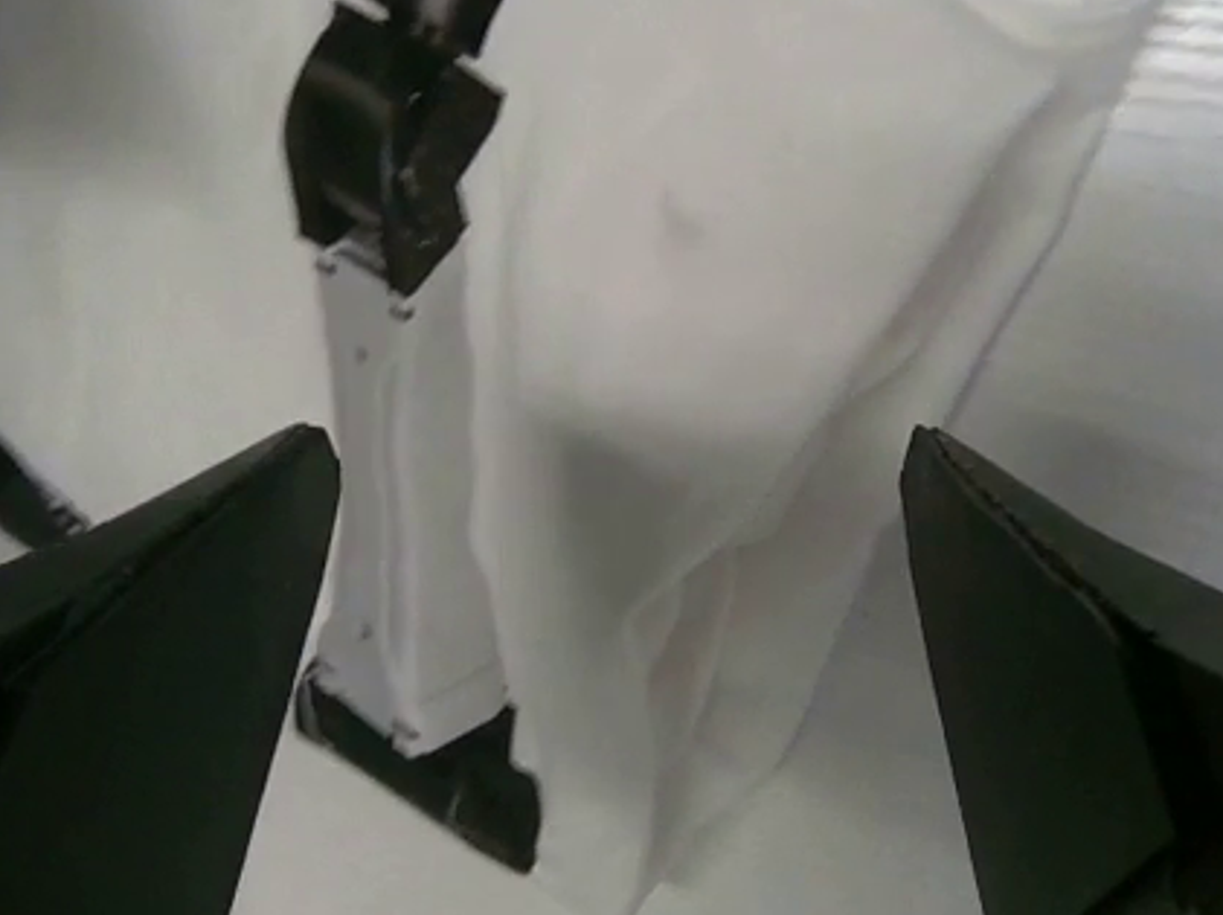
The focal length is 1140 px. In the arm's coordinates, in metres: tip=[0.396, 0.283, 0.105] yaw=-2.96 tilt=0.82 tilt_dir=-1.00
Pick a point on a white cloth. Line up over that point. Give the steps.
White cloth: at (771, 196)
Going straight down, the gripper lands at: (800, 355)
Offset right in the picture: about 0.001 m
Offset up in the picture: about 0.032 m
Picture right, in the arm's axes = (cos(yaw), sin(yaw)) = (cos(-2.96), sin(-2.96)) = (-0.984, -0.181)
Picture up, in the arm's axes = (-sin(yaw), cos(yaw)) = (0.181, -0.984)
Move = offset right * picture right + offset up * picture up = 0.001 * (-0.984, -0.181) + 0.032 * (0.181, -0.984) = (0.005, -0.032) m
Target = tip + move = (0.396, 0.283) + (0.005, -0.032) = (0.401, 0.251) m
Length of the move = sqrt(0.005^2 + (-0.032)^2) = 0.032 m
Lined up to begin with (within 0.02 m)? 0.032 >= 0.02, so no
